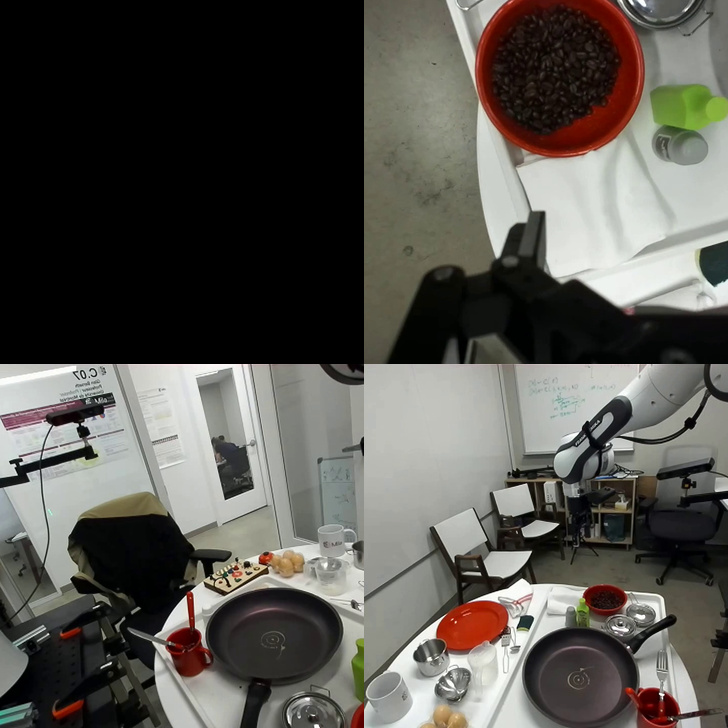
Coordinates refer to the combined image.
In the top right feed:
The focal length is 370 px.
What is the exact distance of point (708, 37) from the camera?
39.8 centimetres

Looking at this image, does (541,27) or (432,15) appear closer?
(541,27)

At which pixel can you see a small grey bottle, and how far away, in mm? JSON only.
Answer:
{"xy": [680, 146], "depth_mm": 361}

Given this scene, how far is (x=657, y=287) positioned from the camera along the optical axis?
46.7cm

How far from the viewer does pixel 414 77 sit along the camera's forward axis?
114.4 cm

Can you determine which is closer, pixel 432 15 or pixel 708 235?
pixel 708 235

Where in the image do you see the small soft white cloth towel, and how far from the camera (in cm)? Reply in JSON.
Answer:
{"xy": [600, 212], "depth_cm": 41.0}

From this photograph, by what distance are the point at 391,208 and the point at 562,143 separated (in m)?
1.005

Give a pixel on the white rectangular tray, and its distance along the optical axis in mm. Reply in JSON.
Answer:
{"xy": [721, 182], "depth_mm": 434}

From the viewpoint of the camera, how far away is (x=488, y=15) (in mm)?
394

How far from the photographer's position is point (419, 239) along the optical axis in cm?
127.6

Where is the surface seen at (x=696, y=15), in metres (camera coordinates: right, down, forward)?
(0.155, -0.173, 0.374)

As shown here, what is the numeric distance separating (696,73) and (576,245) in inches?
9.46

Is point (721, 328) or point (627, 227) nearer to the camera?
point (721, 328)

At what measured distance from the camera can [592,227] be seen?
1.369ft

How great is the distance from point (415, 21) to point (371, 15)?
12.0cm

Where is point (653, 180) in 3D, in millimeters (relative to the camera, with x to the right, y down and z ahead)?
(130, -1, 438)

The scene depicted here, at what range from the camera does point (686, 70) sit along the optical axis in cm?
40.8

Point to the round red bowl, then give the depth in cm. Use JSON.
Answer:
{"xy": [611, 120], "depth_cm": 38.7}

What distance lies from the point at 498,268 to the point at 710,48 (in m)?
0.390

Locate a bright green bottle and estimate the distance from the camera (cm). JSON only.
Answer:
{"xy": [689, 106], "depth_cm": 32.7}

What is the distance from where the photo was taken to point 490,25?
351mm
